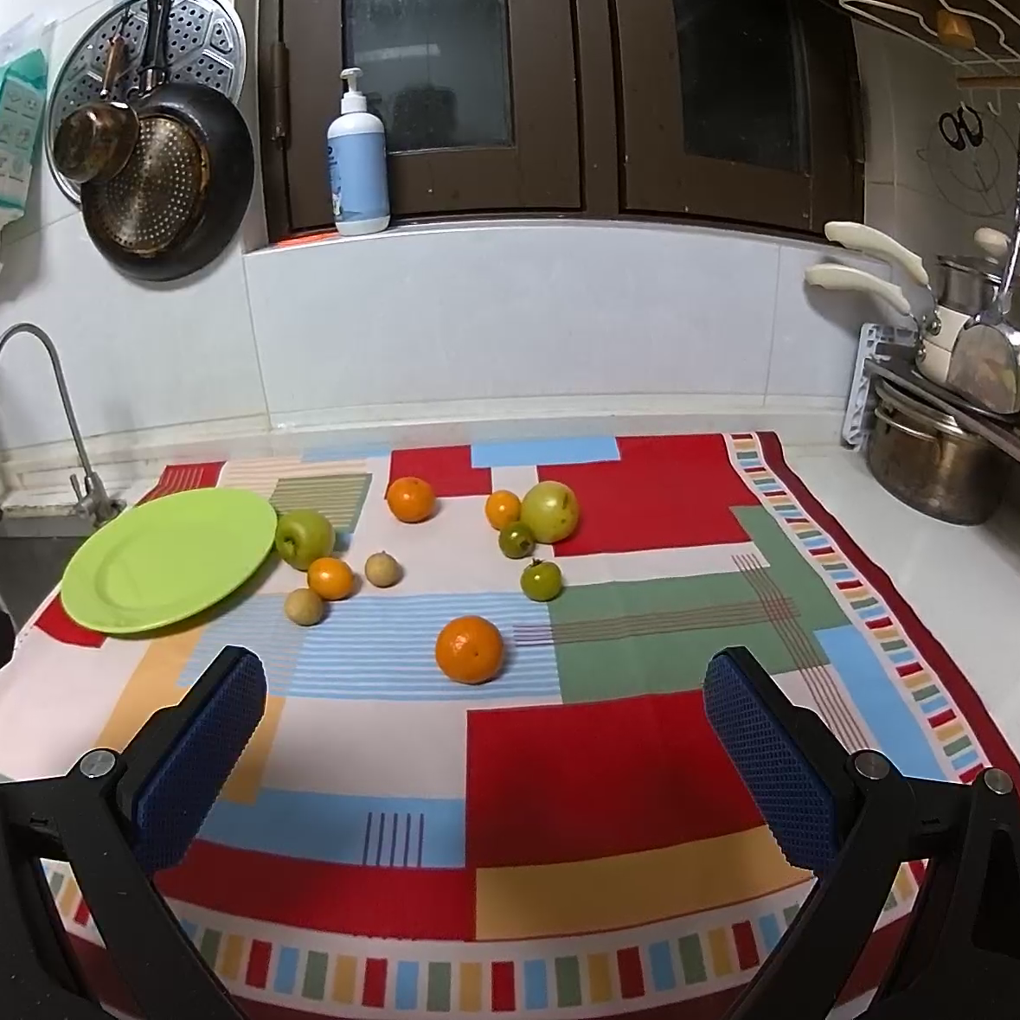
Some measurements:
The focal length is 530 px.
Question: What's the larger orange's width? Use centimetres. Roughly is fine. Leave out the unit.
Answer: 4

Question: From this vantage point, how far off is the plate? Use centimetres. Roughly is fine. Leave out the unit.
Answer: 39

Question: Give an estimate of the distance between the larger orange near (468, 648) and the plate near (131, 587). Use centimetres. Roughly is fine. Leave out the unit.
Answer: 31

